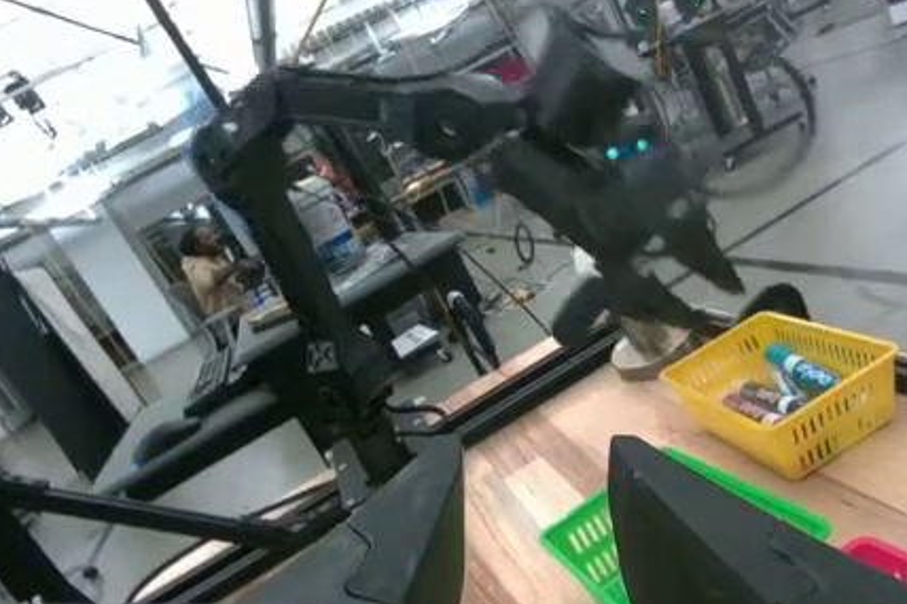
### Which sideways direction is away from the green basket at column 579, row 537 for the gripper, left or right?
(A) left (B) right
(A) left

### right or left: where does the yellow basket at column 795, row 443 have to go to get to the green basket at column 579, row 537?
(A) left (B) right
(A) left

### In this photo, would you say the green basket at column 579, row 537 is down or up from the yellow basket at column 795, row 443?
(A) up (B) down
(B) down

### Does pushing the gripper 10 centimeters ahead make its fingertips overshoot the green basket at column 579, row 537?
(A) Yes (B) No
(B) No

